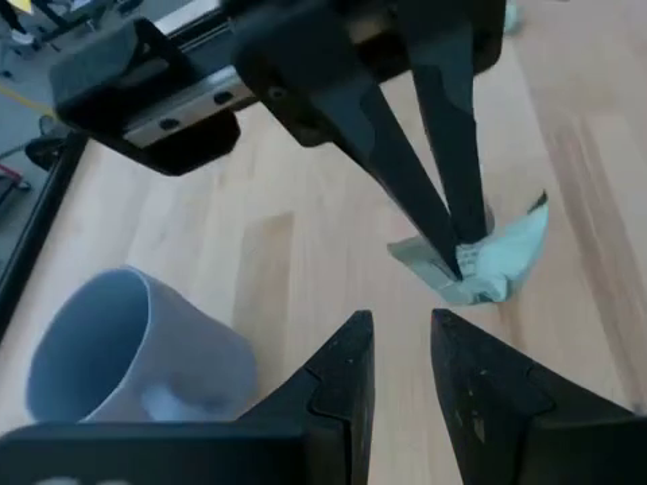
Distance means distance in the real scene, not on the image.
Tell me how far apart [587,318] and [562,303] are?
13 mm

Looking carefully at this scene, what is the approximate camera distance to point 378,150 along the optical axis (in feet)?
0.372

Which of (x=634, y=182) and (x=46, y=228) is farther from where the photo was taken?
(x=46, y=228)

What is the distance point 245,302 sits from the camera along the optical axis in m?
0.328

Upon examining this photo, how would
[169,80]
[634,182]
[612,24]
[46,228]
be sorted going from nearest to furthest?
[169,80], [634,182], [612,24], [46,228]

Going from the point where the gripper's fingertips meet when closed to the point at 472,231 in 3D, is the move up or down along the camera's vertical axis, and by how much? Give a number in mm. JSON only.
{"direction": "up", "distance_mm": 23}

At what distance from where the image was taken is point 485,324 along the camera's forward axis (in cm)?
23.1

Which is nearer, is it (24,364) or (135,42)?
(135,42)

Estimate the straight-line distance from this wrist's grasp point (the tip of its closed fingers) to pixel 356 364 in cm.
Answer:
3.6

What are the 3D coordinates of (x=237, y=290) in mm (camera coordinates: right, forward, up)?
(-64, 339, -37)

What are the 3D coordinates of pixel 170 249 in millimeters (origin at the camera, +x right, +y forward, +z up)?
(-138, 409, -7)

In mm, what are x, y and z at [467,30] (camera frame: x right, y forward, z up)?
(36, 108, 54)

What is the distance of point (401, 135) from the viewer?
0.113m

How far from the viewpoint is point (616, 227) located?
220mm

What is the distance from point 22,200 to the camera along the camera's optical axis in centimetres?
300.8

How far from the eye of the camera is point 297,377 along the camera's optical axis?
71 millimetres

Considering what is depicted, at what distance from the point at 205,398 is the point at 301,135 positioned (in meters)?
0.160

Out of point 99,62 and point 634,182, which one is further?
point 634,182

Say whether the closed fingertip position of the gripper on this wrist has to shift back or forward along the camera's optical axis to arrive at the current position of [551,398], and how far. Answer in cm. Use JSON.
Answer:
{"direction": "back", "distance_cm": 4.8}

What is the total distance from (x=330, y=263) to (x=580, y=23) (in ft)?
0.818

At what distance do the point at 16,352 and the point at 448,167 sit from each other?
493mm

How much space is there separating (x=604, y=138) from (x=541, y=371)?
0.239m

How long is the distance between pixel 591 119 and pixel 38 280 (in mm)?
549

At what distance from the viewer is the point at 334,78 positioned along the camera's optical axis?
11.6 centimetres

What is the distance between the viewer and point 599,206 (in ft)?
0.756

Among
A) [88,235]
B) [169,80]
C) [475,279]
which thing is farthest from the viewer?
[88,235]

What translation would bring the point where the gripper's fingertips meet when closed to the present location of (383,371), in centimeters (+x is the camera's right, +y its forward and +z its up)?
(1.6, 13.9, -5.4)
